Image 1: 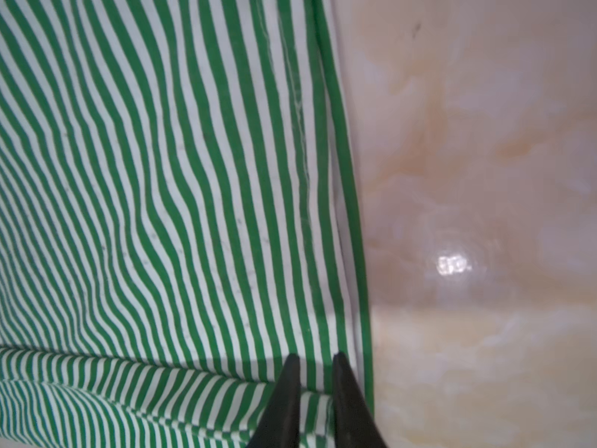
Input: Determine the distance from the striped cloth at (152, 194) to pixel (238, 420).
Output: approximately 11.6 cm
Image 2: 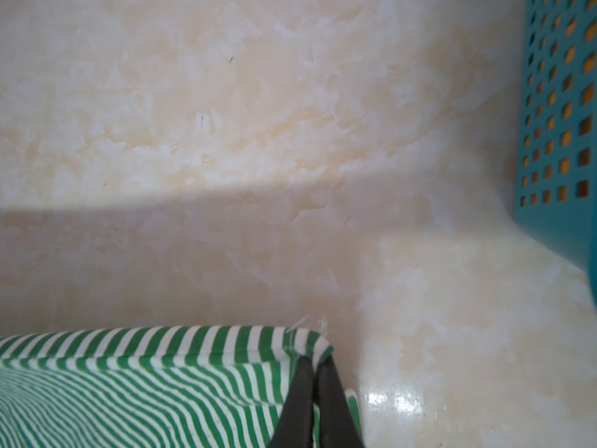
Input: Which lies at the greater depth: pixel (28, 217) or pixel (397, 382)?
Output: pixel (28, 217)
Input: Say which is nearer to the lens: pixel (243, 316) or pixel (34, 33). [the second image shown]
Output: pixel (243, 316)
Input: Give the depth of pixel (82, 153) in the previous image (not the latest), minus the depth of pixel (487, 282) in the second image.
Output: -2.4 cm
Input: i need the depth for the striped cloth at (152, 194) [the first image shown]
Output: approximately 12.6 cm
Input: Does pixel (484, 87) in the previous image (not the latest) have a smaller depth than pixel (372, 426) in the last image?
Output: yes
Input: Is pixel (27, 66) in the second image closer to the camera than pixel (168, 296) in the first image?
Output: no
